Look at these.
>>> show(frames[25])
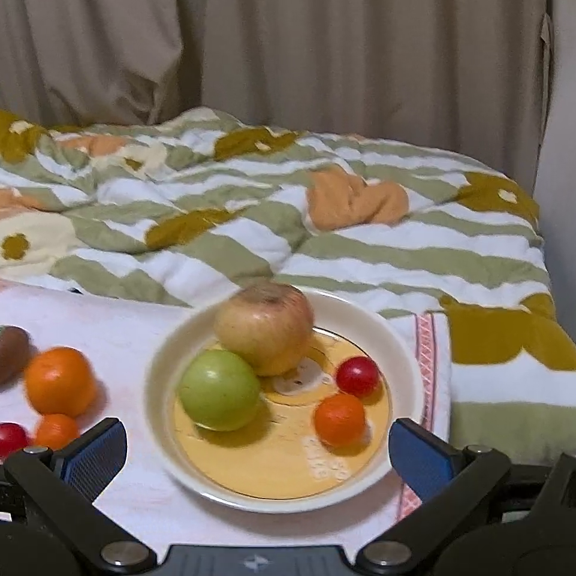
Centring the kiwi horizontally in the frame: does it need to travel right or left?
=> right
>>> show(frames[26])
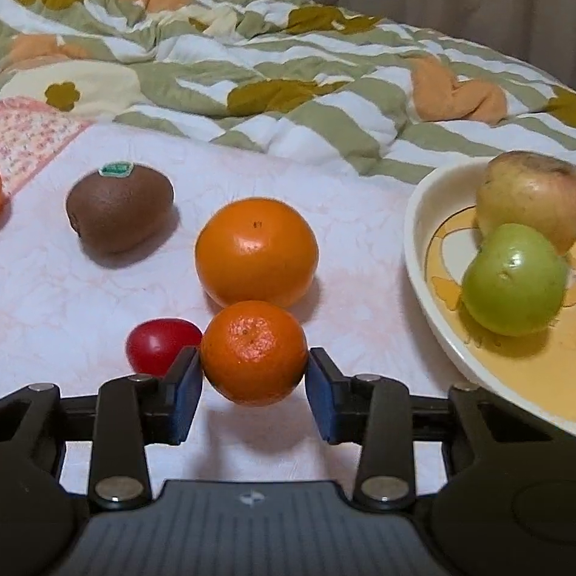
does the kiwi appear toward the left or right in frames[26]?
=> left
